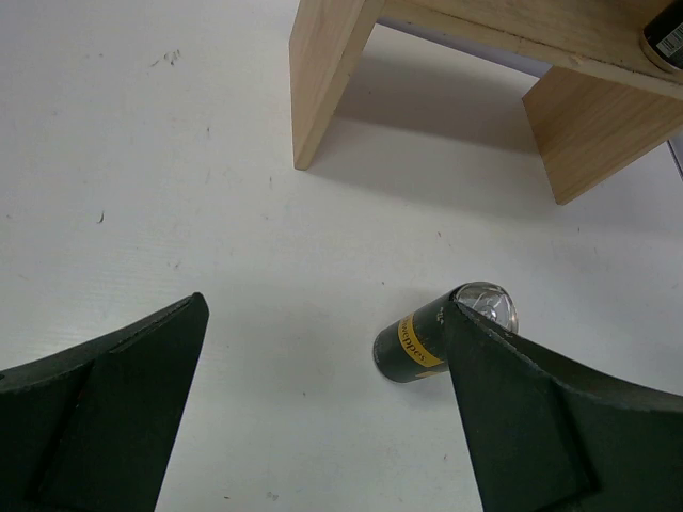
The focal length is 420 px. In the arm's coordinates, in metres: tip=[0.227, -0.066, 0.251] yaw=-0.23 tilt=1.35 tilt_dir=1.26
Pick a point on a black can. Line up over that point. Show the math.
Black can: at (663, 36)
Spot straight below the gripper: (234, 396)
Error right in the picture: about 0.311 m
Error up in the picture: about 0.298 m
Picture right, in the arm's axes = (cos(yaw), sin(yaw)) = (cos(-0.23), sin(-0.23)) = (0.974, -0.228)
Picture up, in the arm's axes = (-sin(yaw), cos(yaw)) = (0.228, 0.974)
Move = error right * picture right + error up * picture up = 0.311 * (0.974, -0.228) + 0.298 * (0.228, 0.974) = (0.371, 0.219) m
New position = tip + move = (0.227, -0.066) + (0.371, 0.219) = (0.598, 0.153) m
Length of the move = sqrt(0.371^2 + 0.219^2) = 0.431 m
Lined up already (within 0.02 m)? 0.431 >= 0.02, so no
